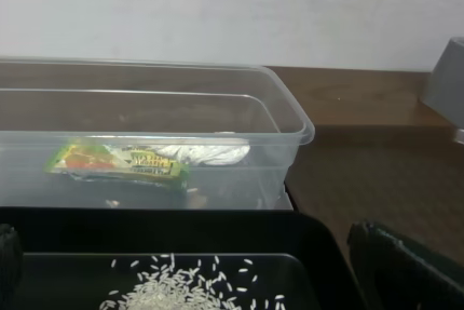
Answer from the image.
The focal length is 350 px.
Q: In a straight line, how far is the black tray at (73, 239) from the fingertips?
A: ~7.9 in
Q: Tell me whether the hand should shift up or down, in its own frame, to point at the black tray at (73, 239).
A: down
